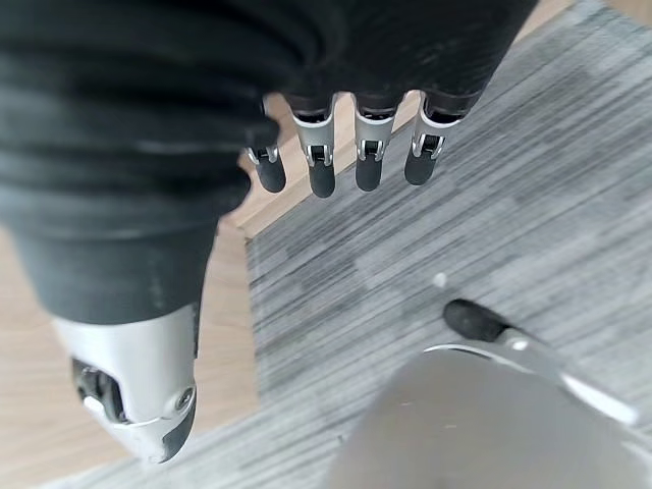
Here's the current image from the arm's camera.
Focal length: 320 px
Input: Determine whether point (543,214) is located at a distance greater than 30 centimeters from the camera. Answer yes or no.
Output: Yes.
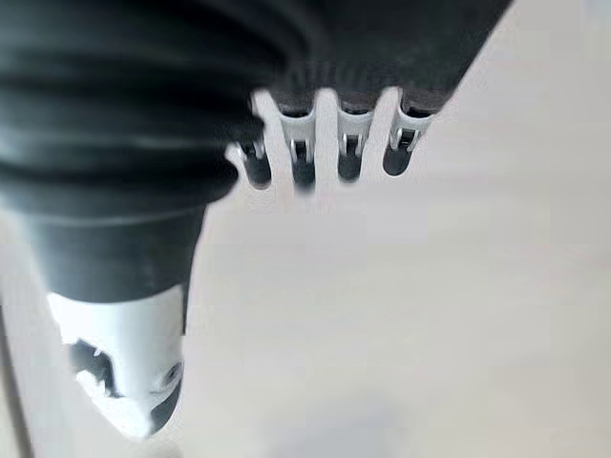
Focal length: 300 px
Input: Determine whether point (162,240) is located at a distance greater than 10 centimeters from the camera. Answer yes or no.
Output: No.
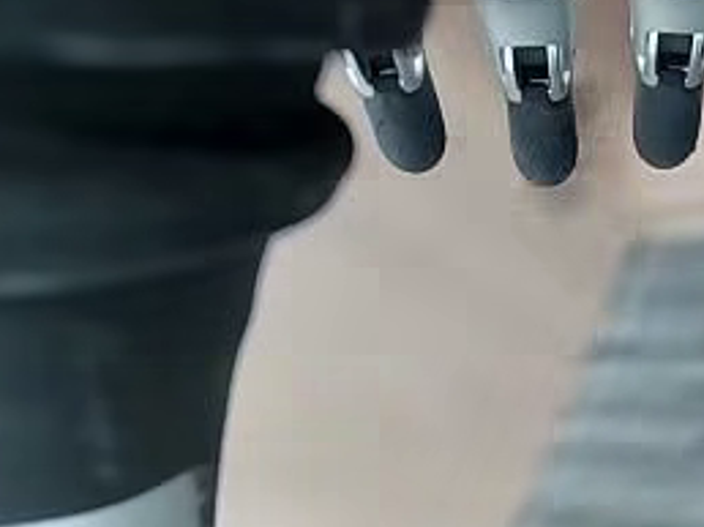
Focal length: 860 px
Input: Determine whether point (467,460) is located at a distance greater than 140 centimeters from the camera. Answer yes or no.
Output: No.
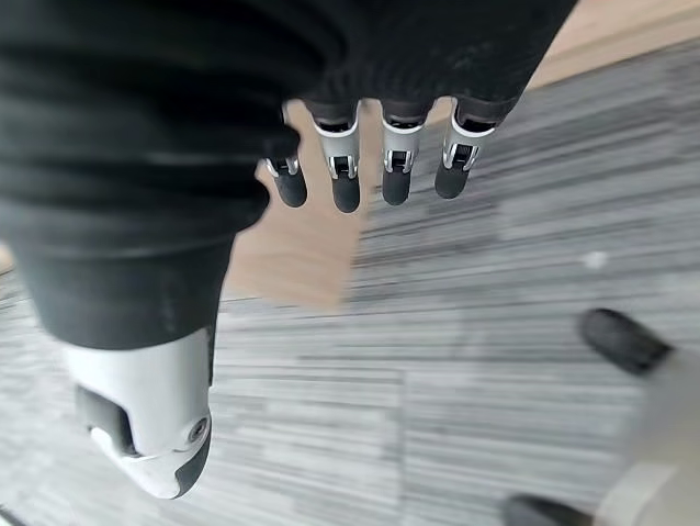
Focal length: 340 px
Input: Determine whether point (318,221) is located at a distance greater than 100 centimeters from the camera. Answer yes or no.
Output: No.
